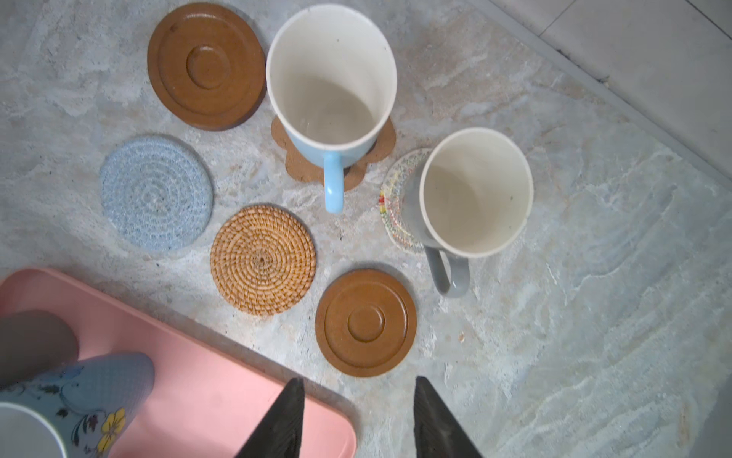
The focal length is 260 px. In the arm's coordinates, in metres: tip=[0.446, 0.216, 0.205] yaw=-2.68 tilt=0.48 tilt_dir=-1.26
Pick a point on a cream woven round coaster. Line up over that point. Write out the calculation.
Cream woven round coaster: pixel (395, 206)
Going straight down, the gripper lands at: (337, 298)
Gap right in the image ~ 0.062 m
Gap up in the image ~ 0.091 m
Image right, in the arm's axes = (cos(yaw), sin(yaw)) = (cos(-2.68), sin(-2.68)) = (-0.895, -0.445)
Image up, in the arm's axes = (-sin(yaw), cos(yaw)) = (0.445, -0.895)
Move = gap right * image right + gap up * image up = 0.062 * (-0.895, -0.445) + 0.091 * (0.445, -0.895) = (-0.015, -0.109) m
Target = tip + move = (0.446, 0.216) + (-0.015, -0.109) = (0.431, 0.107) m
Length of the move = sqrt((-0.015)**2 + (-0.109)**2) = 0.110 m
Lined up already (within 0.02 m)? 0.110 >= 0.02, so no
